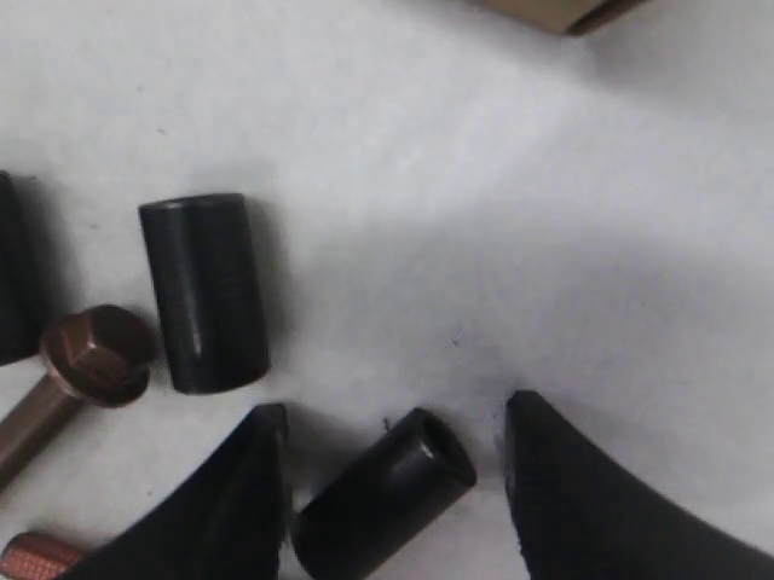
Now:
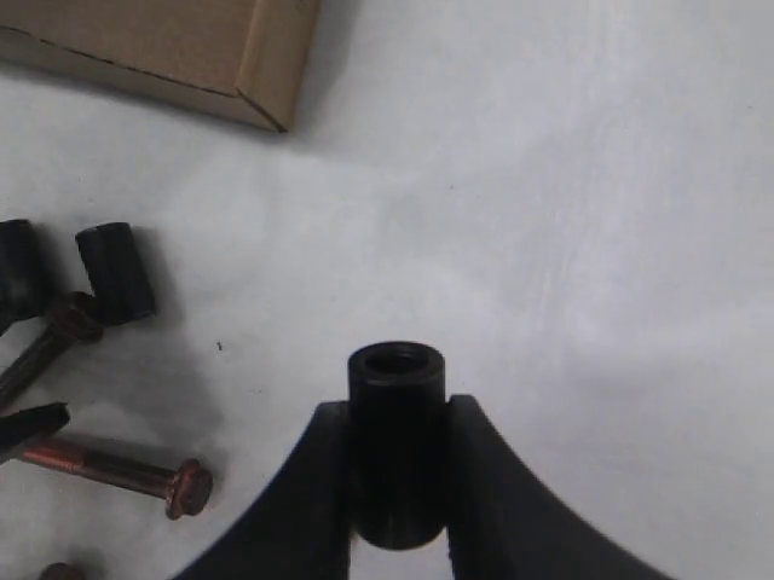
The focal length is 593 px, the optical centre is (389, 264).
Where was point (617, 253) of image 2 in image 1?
out of view
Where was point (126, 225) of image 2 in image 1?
[239, 198]
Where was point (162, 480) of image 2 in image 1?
out of view
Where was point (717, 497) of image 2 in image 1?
out of view
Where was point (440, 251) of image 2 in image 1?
out of view
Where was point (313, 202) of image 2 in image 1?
[600, 187]
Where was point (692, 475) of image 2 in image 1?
out of view
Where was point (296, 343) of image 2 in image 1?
hidden
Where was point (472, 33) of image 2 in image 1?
out of view
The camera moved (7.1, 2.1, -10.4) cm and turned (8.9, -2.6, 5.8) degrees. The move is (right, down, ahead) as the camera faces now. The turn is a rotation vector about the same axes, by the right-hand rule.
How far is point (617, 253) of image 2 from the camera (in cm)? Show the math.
Same point in image 1: out of view, so can't triangulate
Estimated depth ≈ 21.3 cm
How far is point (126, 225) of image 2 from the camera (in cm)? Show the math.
Same point in image 1: (239, 198)
Lens distortion: small
Without the rotation = (239, 198) rotated by (-8.9, 2.6, -5.8) degrees = (267, 304)
Disparity in x = 267 − 126 = 141 px
Pixels from centre = 267 − 389 = -122 px
Depth = (focal length × move right − pixels from centre × move ahead) / disparity = (593 × 7.1 − (-122) × (-10.4)) / 141 = (4210.3 − 1268.8) / 141 = 2941.5 / 141 = 20.9 cm
